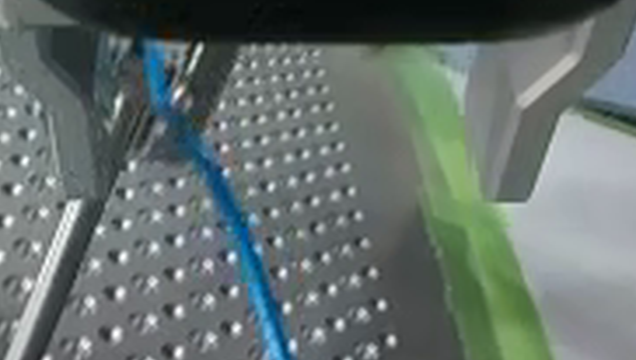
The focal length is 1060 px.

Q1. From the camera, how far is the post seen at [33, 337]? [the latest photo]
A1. About 22.3 cm.

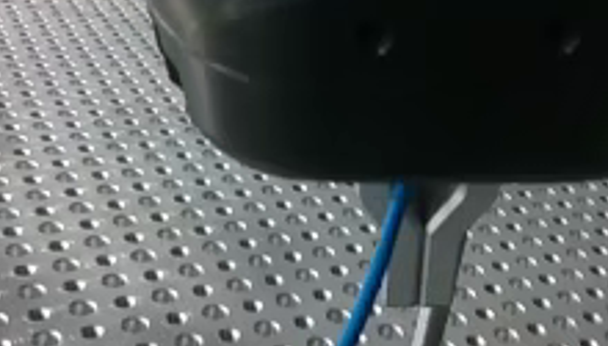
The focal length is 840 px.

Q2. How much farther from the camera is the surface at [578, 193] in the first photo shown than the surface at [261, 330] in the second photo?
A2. 29.4 cm.

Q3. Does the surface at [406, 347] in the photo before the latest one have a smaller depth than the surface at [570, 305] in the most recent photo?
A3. No.

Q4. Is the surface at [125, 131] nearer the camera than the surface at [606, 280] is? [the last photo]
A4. No.

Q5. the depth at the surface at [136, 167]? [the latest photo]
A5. About 39.5 cm.

